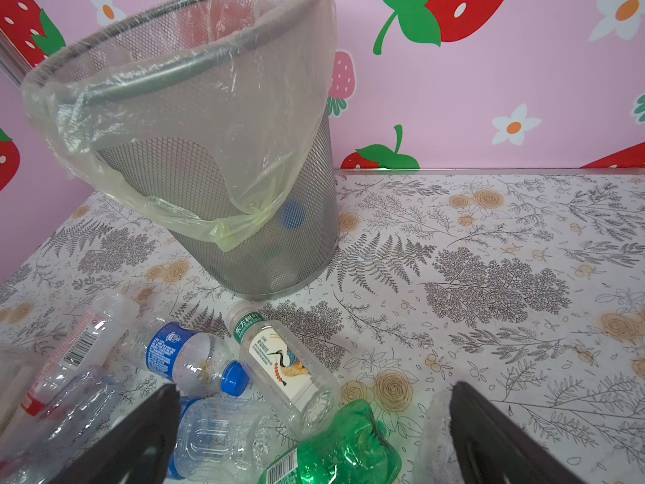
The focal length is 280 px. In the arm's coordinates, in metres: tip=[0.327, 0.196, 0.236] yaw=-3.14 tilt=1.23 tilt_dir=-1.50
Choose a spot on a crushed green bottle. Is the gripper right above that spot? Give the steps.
Crushed green bottle: at (336, 456)
Spot straight below the gripper: (353, 467)
Gap right in the image ≈ -0.013 m
Gap up in the image ≈ 0.006 m
Image right, in the arm's axes = (cos(yaw), sin(yaw)) = (cos(-3.14), sin(-3.14)) = (-1.000, -0.002)
Image up, in the arm's axes = (-sin(yaw), cos(yaw)) = (0.002, -1.000)
Move = gap right * image right + gap up * image up = -0.013 * (-1.000, -0.002) + 0.006 * (0.002, -1.000) = (0.013, -0.006) m
Target = tip + move = (0.327, 0.196) + (0.013, -0.006) = (0.340, 0.190) m
Length of the move = sqrt(0.013^2 + (-0.006)^2) = 0.014 m
Lined up (within 0.02 m)? 0.014 < 0.02, so yes
